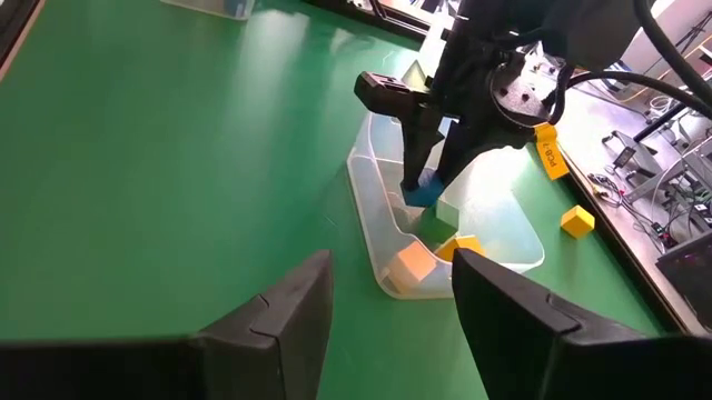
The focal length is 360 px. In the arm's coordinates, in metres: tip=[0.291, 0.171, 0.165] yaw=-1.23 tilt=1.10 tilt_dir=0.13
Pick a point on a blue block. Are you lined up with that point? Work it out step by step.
Blue block: pixel (423, 197)
Where the gripper would land, going straight down: (275, 391)
Error right in the image ≈ 0.110 m
Error up in the image ≈ 0.174 m
Image right, in the arm's axes = (cos(yaw), sin(yaw)) = (cos(-1.23), sin(-1.23)) = (0.334, -0.942)
Image up, in the arm's axes = (-sin(yaw), cos(yaw)) = (0.942, 0.334)
Move = error right × image right + error up × image up = 0.110 × (0.334, -0.942) + 0.174 × (0.942, 0.334) = (0.201, -0.046) m
New position = tip + move = (0.291, 0.171) + (0.201, -0.046) = (0.492, 0.125) m
Length of the move = √(0.201² + (-0.046)²) = 0.206 m
Lined up (within 0.02 m)? 0.206 ≥ 0.02, so no
